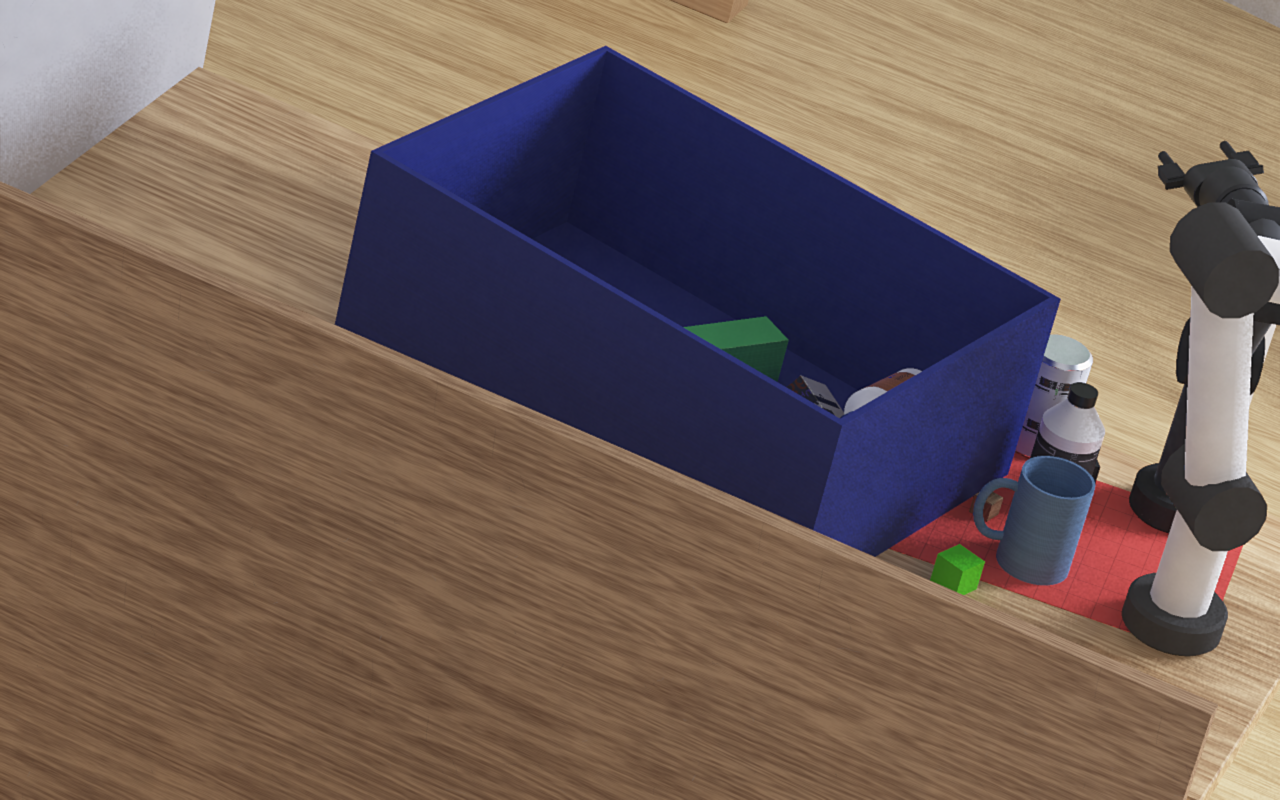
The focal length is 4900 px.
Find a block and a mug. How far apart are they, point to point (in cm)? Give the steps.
Block: at (957, 570), depth: about 490.0 cm
Mug: at (1040, 519), depth: about 492.5 cm
Offset in the image plane: about 9.9 cm
Depth offset = 492.5 - 490.0 = 2.5 cm
Total distance = sqrt(offset in the image plane^2 + depth offset^2) = sqrt(9.9^2 + 2.5^2) = 10.2 cm
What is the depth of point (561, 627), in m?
4.70
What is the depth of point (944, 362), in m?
4.86
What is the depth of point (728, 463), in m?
4.82
